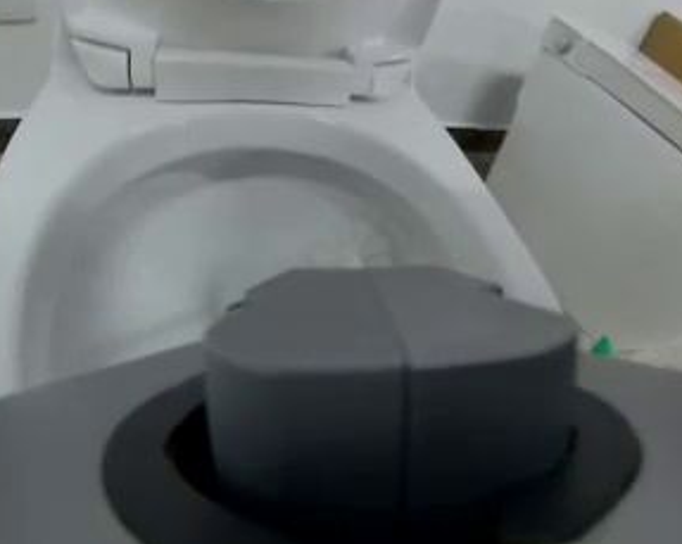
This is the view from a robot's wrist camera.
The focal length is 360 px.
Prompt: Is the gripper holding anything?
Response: No, the gripper doesn't appear to be holding anything.

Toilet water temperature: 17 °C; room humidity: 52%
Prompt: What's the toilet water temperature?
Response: 17 °C

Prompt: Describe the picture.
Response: A closed dark grey gripper is in front of a white toilet with its lid up, with a white box-like object to the right.

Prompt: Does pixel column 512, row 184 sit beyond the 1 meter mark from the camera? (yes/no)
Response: No.

